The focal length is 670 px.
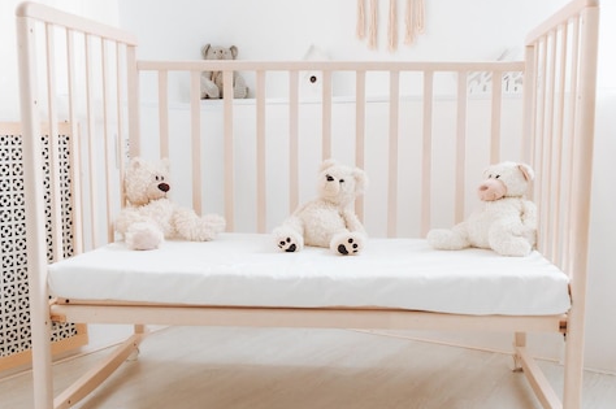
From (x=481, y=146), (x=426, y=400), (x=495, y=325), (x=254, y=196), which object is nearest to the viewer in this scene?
(x=495, y=325)

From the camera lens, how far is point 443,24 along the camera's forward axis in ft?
7.52

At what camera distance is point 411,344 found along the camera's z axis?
211 centimetres

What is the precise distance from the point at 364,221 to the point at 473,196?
36 centimetres

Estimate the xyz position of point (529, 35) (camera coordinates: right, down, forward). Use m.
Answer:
(0.59, -0.45, 1.78)

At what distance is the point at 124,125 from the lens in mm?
2237

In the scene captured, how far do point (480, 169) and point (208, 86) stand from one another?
3.54 ft

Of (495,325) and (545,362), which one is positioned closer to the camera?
(495,325)

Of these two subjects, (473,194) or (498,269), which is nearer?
(498,269)

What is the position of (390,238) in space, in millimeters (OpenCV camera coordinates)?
(233, 95, 1887)

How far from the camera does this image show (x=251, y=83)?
273cm

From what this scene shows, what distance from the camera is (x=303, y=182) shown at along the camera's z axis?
7.61 ft

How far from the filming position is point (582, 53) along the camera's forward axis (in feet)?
4.31

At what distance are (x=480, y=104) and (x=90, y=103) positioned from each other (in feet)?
3.64

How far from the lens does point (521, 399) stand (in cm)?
168

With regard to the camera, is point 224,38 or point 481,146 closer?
point 481,146

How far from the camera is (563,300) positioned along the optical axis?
1323mm

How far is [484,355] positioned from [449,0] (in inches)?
46.4

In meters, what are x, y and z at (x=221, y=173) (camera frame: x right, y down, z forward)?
(-0.32, -0.12, 2.53)

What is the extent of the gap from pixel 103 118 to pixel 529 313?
1.30 m

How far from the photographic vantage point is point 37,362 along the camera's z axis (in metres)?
1.44

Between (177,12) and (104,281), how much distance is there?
140 cm

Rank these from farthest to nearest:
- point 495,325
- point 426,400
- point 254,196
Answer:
point 254,196, point 426,400, point 495,325
